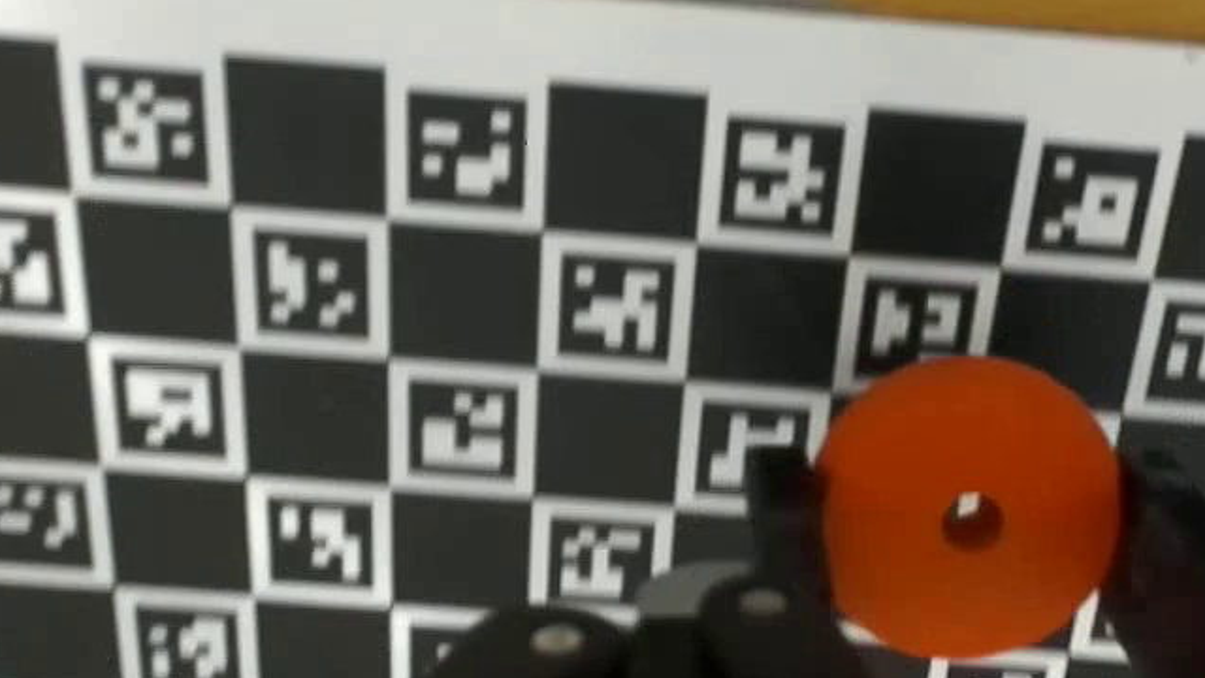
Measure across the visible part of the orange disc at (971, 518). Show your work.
Physical size ≈ 3.4 cm
Endpoints: (960, 359), (982, 653)
Size in the image = sqrt((982 - 960)^2 + (653 - 359)^2) = 295 px
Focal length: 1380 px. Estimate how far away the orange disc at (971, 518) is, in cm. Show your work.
Depth = focal length * physical size / size in the image = 1380 * 3.4 / 295 = 15.9 cm
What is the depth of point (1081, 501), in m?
0.157
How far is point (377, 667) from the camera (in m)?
0.205
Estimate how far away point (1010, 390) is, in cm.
15.3
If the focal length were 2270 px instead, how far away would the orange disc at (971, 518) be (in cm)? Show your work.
Depth = focal length * physical size / size in the image = 2270 * 3.4 / 295 = 26.2 cm
